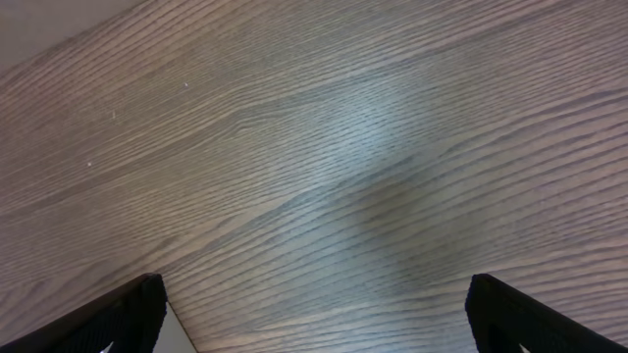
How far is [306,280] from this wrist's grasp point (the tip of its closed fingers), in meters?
0.234

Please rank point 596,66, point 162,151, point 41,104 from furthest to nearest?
point 41,104
point 162,151
point 596,66

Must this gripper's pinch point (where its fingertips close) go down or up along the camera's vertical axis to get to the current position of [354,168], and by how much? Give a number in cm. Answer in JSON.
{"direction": "up", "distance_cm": 4.1}

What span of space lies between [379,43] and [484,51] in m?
0.093

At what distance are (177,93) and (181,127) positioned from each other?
0.122 ft

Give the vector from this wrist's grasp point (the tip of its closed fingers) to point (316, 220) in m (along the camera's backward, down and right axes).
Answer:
(-0.220, 0.010, 0.005)

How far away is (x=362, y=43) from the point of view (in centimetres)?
30.2

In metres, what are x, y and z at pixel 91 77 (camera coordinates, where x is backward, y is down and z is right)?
(-0.359, -0.111, -0.250)

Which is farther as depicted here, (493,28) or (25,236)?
(25,236)

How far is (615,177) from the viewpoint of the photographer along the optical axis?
0.266 m

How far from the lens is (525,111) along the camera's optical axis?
27.7 cm

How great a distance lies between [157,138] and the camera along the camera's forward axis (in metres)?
0.345

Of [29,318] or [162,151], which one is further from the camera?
[29,318]

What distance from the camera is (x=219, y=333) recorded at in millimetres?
337

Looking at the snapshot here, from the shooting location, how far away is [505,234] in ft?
0.927

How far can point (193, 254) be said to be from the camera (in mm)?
340

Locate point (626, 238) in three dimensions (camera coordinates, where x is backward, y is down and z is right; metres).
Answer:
(-0.265, 0.054, 0.265)

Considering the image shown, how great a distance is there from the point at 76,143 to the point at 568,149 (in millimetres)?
503

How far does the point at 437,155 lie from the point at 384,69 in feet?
0.310

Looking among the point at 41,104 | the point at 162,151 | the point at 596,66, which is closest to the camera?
the point at 596,66

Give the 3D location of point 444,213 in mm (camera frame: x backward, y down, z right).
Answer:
(-292, 35, 123)

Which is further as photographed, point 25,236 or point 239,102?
point 25,236

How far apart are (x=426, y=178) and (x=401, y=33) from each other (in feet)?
0.450

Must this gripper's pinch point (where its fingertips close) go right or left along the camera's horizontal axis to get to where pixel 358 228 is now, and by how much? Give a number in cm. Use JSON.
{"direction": "right", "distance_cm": 4.6}

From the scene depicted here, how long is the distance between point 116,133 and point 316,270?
0.267 meters

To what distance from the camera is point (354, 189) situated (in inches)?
12.08

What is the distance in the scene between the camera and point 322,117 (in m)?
0.311
